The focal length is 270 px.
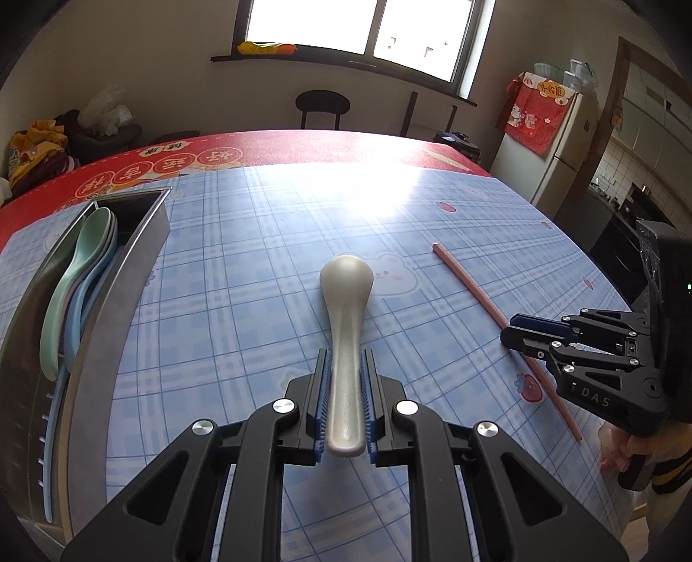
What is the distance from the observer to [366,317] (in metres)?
0.174

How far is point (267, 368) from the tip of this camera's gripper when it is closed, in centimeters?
4.3

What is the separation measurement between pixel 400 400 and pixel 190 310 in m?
0.137

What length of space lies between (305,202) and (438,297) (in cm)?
16.2

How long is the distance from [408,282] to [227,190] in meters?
0.213

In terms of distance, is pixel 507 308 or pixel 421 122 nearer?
pixel 507 308

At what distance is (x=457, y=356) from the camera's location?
0.535 feet

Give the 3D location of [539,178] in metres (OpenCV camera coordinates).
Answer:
(1.239, -0.692, 1.251)

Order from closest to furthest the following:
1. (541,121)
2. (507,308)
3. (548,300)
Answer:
1. (507,308)
2. (548,300)
3. (541,121)

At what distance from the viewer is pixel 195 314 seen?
150mm

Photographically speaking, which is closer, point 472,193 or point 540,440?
point 540,440

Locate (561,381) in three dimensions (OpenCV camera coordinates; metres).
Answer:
(0.124, 0.054, 0.107)

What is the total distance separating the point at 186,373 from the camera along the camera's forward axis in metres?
0.122

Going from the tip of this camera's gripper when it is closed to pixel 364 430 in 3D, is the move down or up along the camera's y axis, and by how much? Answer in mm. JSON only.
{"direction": "down", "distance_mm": 20}

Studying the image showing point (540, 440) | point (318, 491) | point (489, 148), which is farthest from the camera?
point (489, 148)

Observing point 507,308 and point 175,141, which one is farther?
point 175,141

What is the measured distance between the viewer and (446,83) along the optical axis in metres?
1.251

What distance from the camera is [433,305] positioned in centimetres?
19.2

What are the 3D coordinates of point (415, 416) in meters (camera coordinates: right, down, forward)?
(0.022, 0.040, 0.075)

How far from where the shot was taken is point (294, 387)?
0.094 m

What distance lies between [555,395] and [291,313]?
0.208 metres

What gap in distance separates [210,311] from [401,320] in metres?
0.126

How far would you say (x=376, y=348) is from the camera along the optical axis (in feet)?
0.520

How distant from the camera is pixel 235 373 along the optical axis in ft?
0.427

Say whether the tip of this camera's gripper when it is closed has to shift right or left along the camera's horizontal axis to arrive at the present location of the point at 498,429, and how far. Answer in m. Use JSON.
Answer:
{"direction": "right", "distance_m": 0.048}

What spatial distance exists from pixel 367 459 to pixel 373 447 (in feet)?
0.178

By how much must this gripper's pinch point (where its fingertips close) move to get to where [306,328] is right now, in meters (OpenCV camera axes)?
(-0.022, -0.010, 0.029)
